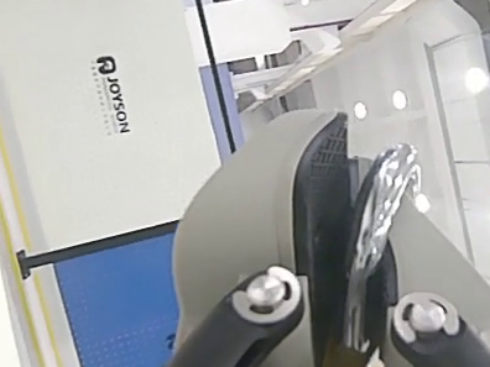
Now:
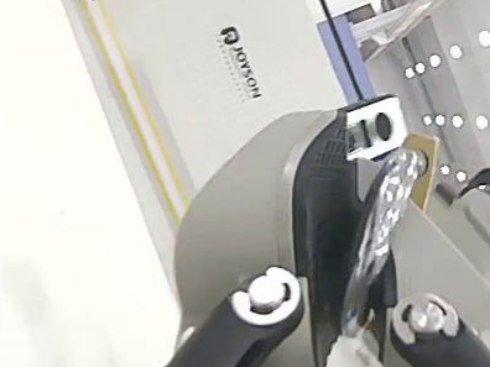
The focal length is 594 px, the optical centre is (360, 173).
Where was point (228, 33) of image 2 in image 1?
[104, 63]
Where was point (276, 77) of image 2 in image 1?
[148, 114]
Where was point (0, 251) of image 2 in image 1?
out of view
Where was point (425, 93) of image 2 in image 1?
hidden
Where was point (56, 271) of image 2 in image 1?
out of view
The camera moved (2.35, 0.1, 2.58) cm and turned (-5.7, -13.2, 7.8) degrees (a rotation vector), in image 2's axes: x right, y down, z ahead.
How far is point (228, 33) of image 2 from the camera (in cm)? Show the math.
Match in image 1: (104, 63)
Lens distortion: small
Corrected for the turn = (104, 63) rotated by (5.7, 13.2, -7.8) degrees = (235, 36)
Disparity in x = 235 - 228 = 7 px, too small to triangulate
Depth by eye ≈ 241.8 cm
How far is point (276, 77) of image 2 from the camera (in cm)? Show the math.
Match in image 1: (148, 114)
Lens distortion: small
Corrected for the turn = (148, 114) rotated by (5.7, 13.2, -7.8) degrees = (281, 78)
Disparity in x = 281 - 276 = 5 px, too small to triangulate
Depth by eye ≈ 248.8 cm
